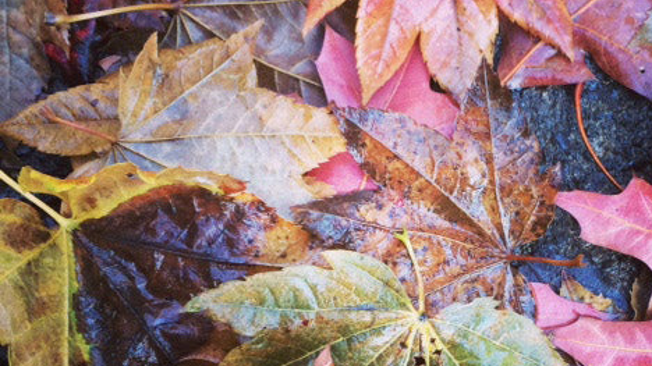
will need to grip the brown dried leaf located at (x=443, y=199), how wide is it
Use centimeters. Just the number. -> 6.7
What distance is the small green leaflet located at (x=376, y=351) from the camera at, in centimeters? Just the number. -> 29.0
